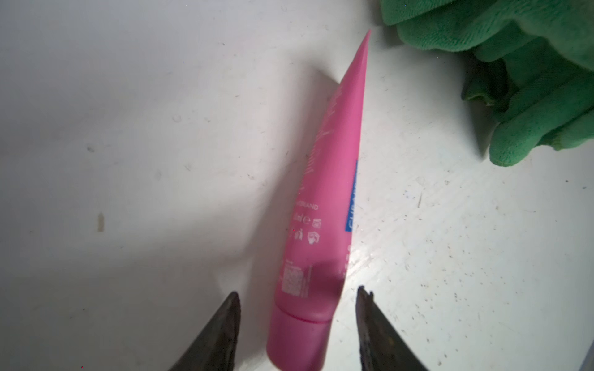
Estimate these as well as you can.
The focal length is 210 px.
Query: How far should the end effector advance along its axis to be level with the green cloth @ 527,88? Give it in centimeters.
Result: 9.8
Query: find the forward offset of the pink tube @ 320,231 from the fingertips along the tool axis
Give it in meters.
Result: 0.013
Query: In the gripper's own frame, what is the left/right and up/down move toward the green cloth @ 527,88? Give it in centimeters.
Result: right: 16.4, up: 7.7
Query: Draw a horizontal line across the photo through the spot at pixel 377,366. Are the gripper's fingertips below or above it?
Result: above
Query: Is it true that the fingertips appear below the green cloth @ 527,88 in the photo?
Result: yes
